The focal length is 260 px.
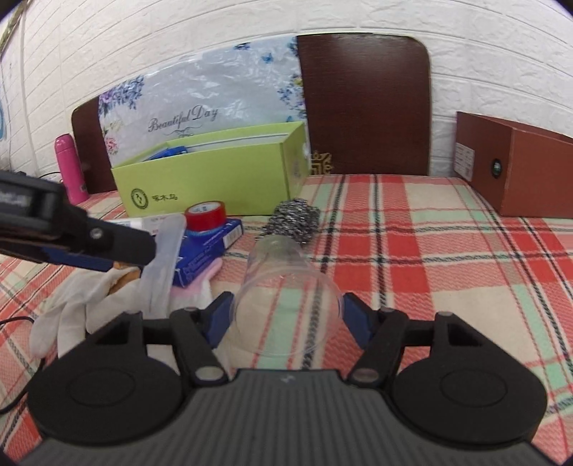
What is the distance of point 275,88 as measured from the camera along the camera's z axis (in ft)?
1.293

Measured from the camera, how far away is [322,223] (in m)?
0.297

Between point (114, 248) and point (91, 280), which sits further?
point (91, 280)

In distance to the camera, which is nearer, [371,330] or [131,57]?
[371,330]

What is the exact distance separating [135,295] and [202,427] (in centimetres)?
17.5

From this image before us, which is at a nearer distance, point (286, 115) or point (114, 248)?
point (114, 248)

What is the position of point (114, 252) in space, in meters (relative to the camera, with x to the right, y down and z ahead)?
(-0.077, 0.009, 0.101)

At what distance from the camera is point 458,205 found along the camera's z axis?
286 mm

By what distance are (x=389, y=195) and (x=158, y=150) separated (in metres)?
0.411

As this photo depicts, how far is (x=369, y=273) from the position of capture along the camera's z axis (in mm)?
218

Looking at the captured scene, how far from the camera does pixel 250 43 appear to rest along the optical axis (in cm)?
36.4

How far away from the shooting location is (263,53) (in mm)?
367

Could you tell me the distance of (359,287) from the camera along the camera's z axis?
0.206 meters

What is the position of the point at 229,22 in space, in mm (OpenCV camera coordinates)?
(-103, -379, 364)

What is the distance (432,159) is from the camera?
414 mm

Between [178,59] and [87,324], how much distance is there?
1.613 ft

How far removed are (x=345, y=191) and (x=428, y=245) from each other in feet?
0.489
